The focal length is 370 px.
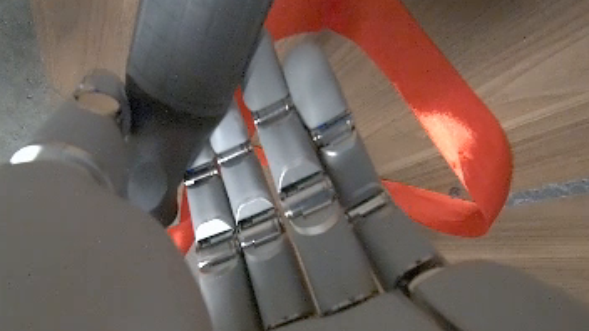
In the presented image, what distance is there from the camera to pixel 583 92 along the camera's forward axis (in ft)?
0.847

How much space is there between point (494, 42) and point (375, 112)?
10.0 centimetres

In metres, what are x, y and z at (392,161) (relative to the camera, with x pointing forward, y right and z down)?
(0.379, 0.090, -0.001)

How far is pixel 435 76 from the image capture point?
273 millimetres

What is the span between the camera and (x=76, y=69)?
49.7 centimetres

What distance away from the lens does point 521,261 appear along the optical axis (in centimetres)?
42.8

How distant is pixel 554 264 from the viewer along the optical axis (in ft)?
1.342

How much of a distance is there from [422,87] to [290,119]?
18.0cm

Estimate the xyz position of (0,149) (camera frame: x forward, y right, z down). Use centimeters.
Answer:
(70.6, -61.2, -3.3)

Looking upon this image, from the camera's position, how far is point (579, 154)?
0.964ft

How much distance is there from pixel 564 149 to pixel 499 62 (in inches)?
3.33

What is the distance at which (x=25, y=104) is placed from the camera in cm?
75.1

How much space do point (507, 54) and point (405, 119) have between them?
3.39 inches

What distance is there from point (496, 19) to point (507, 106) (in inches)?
2.56

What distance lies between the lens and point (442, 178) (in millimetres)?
369

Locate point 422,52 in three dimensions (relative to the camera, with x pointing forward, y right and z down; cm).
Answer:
(26.2, 7.7, -6.3)

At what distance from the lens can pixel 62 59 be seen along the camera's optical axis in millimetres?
489
